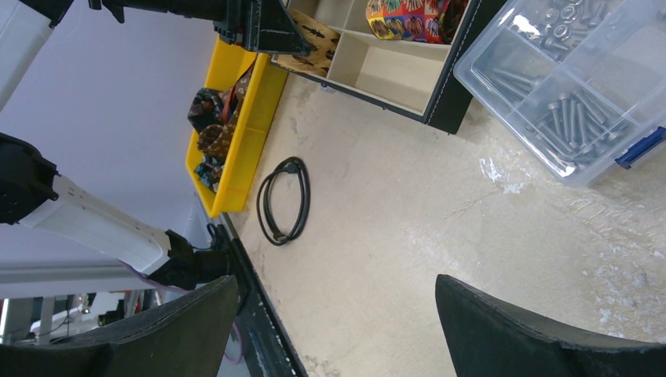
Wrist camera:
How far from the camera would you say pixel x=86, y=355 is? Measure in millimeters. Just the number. 58
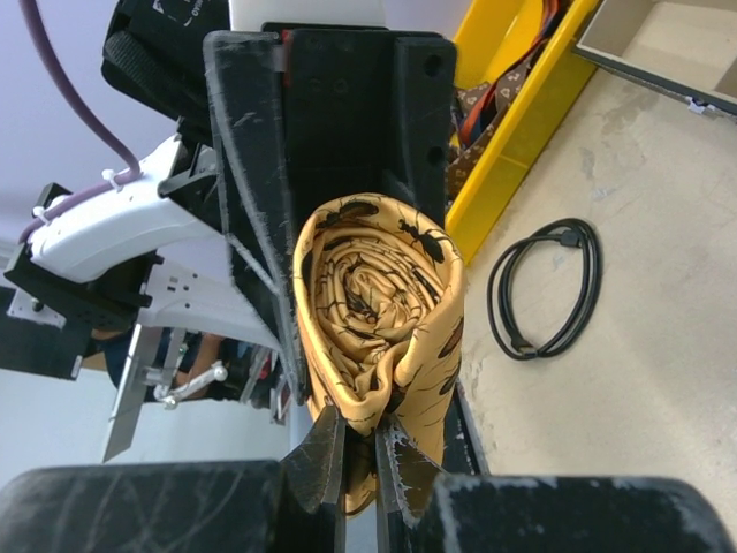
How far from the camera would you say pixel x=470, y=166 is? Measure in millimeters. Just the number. 541
